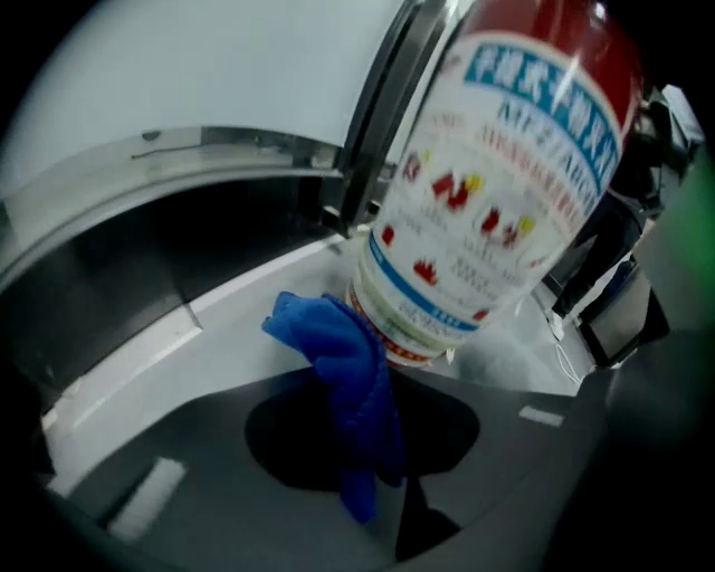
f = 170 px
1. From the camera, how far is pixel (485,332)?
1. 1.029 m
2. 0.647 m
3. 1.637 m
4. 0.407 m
4. 0.407 m
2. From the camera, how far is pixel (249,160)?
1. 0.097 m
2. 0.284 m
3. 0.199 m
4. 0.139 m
3. 0.199 m
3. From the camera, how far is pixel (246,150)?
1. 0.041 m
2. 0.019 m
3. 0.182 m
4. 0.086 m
3. 0.182 m
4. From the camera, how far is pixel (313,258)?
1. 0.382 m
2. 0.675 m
1. 0.382 m
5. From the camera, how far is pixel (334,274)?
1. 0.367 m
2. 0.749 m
1. 0.367 m
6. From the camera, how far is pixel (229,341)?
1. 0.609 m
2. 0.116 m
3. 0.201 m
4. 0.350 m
3. 0.201 m
